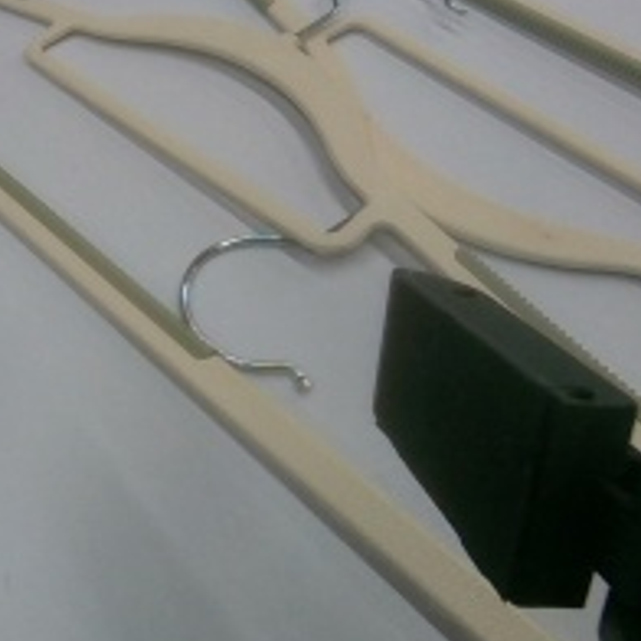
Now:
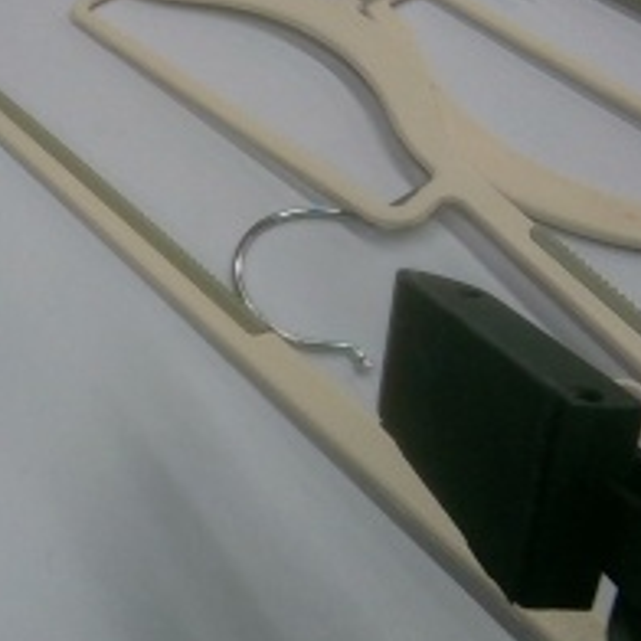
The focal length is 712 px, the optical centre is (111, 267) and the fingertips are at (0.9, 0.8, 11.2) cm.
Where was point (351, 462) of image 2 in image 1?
[292, 477]
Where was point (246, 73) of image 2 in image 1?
[192, 109]
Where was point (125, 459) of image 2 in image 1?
[81, 483]
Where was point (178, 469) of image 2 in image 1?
[130, 490]
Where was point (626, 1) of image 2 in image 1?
[542, 33]
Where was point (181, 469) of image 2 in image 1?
[133, 490]
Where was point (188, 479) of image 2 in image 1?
[140, 499]
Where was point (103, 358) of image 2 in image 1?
[57, 386]
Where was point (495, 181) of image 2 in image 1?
[423, 206]
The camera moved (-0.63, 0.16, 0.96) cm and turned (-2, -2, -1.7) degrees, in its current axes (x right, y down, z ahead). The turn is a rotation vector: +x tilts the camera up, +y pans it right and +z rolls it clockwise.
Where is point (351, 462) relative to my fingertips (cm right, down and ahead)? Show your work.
In image 1: (292, 477)
Lens distortion: small
With the camera's turn undone = (292, 477) rotated by (2, 2, 1.7) degrees = (311, 458)
Shift in x = 311 − 351 = -40 px
Pixels from centre = 311 − 111 = 200 px
Depth = (focal length × move right − pixels from centre × move ahead) ÷ shift = (712 × (-0.63) − 200 × 0.96) ÷ (-40) = (-448.56 − 192) ÷ (-40) = -640.56 ÷ (-40) = 16.0 cm
Right of the camera = (x − centre x) × depth ÷ focal length = (351 − 111) × 16.0 ÷ 712 = 5.4 cm
Down from the camera = (y − centre y) × depth ÷ focal length = (462 − 267) × 16.0 ÷ 712 = 4.4 cm
From the fingertips = (right, down, depth) − fingertips = (5.4, 4.4, 16.0) − (0.9, 0.8, 11.2) = (4.5, 3.6, 4.8) cm
Is that point where the fingertips would close? no
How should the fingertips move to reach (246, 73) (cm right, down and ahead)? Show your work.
In image 1: (192, 109)
Lens distortion: small
With the camera's turn undone = (192, 109) rotated by (2, 2, 1.7) degrees = (223, 85)
Shift in x = 223 − 246 = -23 px
Pixels from centre = 223 − 111 = 112 px
Depth = (focal length × move right − pixels from centre × move ahead) ÷ shift = (712 × (-0.63) − 112 × 0.96) ÷ (-23) = (-448.56 − 107.52) ÷ (-23) = -556.08 ÷ (-23) = 24.2 cm
Right of the camera = (x − centre x) × depth ÷ focal length = (246 − 111) × 24.2 ÷ 712 = 4.6 cm
Down from the camera = (y − centre y) × depth ÷ focal length = (73 − 267) × 24.2 ÷ 712 = -6.6 cm
From the fingertips = (right, down, depth) − fingertips = (4.6, -6.6, 24.2) − (0.9, 0.8, 11.2) = (3.7, -7.4, 13.0) cm
Is that point where the fingertips would close? no
